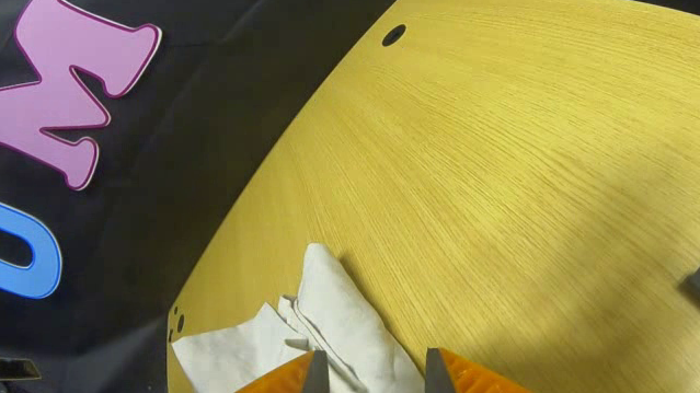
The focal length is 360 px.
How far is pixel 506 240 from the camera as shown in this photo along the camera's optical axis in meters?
0.238

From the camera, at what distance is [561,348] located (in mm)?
168

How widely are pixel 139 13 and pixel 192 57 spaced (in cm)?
14.5

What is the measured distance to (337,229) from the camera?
1.376 feet

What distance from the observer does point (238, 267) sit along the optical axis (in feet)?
2.000

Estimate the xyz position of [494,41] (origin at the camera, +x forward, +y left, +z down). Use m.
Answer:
(0.354, -0.168, -0.211)

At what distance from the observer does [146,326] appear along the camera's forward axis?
80.2cm

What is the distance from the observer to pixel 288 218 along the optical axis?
53.5cm

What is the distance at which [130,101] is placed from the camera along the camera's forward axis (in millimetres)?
524

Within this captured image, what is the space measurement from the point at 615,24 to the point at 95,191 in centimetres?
85.0

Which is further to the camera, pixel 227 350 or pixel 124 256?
pixel 124 256

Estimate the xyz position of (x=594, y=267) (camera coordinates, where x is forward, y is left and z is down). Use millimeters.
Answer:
(176, -151, 50)

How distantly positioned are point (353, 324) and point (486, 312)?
11.0cm

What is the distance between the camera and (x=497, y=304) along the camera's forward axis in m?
0.219

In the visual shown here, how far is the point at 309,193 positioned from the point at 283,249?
0.332 ft

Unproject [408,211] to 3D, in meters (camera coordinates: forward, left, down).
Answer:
(0.339, -0.057, 0.017)

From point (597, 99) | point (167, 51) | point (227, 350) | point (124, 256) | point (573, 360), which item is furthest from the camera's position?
point (124, 256)

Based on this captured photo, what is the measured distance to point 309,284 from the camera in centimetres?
32.6

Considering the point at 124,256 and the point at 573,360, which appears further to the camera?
the point at 124,256

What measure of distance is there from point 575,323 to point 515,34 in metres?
0.343

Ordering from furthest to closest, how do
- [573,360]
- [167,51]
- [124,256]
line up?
[124,256]
[167,51]
[573,360]

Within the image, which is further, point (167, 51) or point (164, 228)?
point (164, 228)

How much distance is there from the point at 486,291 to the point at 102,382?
116.0cm
